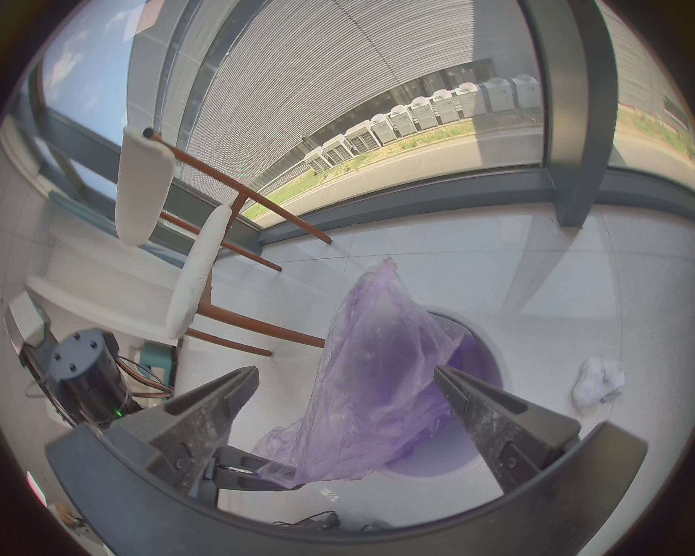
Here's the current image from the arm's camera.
Input: The spot at x=252, y=363 or the spot at x=222, y=331: which one is nearer the camera?
Output: The spot at x=252, y=363.
Input: Work out how far the spot at x=184, y=287 is from the camera's viewpoint. No need to be exact. Write numbers in words.
Output: Twelve inches.
Input: In this picture, how far from the camera is the spot at x=278, y=230? No need to be exact. Write numbers in words.
Output: Forty inches.
Input: How far back from the lens is the spot at x=362, y=249? No need to be exact. Write numbers in words.
Output: Twenty-six inches.
Input: Quick one: depth of the spot at x=414, y=205? No need to be exact. Write numbers in words.
Output: Twenty-one inches.
